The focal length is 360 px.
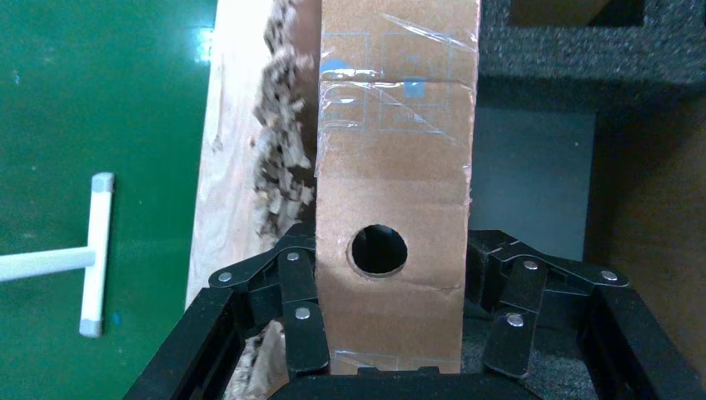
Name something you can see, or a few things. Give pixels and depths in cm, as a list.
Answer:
- cardboard box (391,167): 12.7 cm

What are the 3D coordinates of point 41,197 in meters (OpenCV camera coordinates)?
(-0.388, -0.009, 0.445)

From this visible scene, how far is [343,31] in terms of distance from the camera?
0.126m

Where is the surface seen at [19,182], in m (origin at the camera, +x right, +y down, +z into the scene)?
(-0.418, -0.028, 0.448)

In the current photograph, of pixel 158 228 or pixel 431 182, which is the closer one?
pixel 431 182

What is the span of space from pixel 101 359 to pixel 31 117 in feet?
1.018

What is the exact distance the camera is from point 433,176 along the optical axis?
0.411 feet

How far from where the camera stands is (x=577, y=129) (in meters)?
0.372

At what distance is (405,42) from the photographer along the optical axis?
0.406 feet

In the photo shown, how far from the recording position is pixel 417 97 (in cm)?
12.4

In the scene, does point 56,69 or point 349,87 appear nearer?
point 349,87

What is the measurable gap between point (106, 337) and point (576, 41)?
22.85 inches

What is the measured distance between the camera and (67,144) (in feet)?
1.416

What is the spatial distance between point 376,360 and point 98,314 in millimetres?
451

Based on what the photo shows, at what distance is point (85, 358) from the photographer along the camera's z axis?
453 millimetres

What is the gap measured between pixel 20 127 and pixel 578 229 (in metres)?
0.660

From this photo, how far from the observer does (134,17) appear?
40.3 cm
